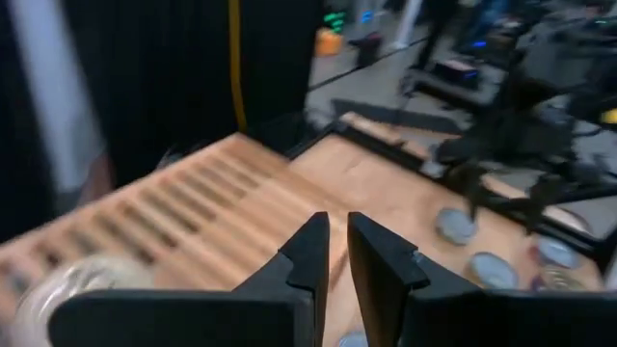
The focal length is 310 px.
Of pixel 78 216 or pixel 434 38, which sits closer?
pixel 78 216

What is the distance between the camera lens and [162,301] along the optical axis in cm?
3.5

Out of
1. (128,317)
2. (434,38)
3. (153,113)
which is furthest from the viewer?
(153,113)

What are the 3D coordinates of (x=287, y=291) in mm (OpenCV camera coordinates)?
(-4, 21, 58)

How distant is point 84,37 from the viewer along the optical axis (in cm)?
97.1

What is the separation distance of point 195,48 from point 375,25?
12.765 feet

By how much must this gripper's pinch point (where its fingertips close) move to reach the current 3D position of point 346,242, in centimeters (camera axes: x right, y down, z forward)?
(3.3, 6.1, 26.9)

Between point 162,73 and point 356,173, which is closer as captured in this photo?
point 356,173

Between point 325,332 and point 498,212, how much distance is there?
59.0cm

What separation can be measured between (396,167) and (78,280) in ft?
2.45

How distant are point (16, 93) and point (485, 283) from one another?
4.479 ft

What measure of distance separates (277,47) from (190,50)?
495 millimetres

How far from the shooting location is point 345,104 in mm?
3034

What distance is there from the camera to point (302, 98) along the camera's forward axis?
213.8 centimetres

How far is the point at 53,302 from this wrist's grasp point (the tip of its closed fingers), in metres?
0.27

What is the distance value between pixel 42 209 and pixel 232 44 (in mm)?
1127

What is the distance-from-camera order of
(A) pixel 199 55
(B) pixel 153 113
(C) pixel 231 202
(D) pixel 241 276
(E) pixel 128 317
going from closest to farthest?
1. (E) pixel 128 317
2. (D) pixel 241 276
3. (C) pixel 231 202
4. (B) pixel 153 113
5. (A) pixel 199 55

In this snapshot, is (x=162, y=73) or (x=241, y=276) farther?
(x=162, y=73)

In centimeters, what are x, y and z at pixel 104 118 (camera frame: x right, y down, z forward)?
(-75.9, -21.5, 113.9)

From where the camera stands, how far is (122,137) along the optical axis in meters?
1.28

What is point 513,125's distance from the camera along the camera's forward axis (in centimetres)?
39.2

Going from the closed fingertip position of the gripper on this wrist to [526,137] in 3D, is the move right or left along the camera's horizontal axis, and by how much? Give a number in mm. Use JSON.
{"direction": "right", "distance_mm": 251}

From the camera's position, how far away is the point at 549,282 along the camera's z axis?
23.35 inches

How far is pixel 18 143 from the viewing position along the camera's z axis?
1019 millimetres

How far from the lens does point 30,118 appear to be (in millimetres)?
1018

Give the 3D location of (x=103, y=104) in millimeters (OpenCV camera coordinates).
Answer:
(-750, -260, 1120)

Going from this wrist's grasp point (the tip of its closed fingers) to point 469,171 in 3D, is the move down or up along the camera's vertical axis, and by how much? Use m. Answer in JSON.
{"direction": "up", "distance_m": 0.026}
